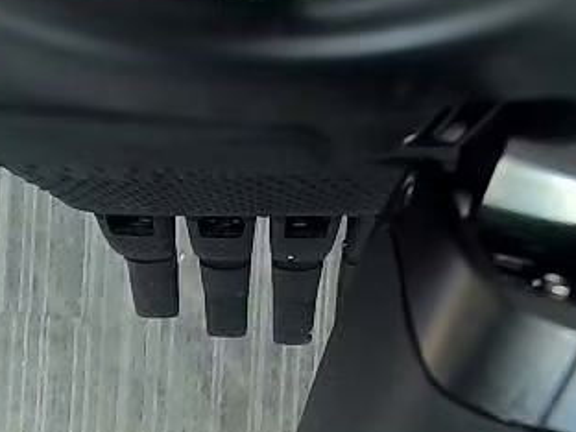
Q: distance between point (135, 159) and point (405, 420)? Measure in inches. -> Approx. 2 in.
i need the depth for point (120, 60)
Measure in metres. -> Approx. 0.06 m.
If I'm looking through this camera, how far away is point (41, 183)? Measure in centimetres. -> Approx. 8 cm.
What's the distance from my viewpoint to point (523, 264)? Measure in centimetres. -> Approx. 7 cm.
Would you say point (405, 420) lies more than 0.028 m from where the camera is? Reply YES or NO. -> YES.
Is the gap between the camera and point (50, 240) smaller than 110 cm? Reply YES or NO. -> YES.
